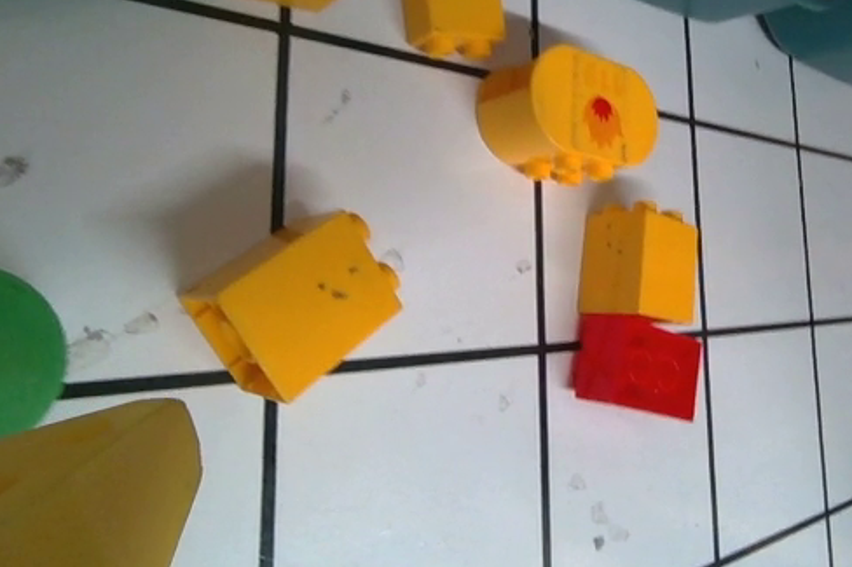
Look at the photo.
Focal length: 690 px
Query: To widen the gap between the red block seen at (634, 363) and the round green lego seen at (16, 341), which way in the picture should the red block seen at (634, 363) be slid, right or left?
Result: Right.
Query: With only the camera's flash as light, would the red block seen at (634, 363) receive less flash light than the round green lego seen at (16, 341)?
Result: Yes.
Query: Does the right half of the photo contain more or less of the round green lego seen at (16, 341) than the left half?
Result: Less.
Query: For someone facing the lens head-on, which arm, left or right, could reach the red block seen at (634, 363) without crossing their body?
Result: Left.
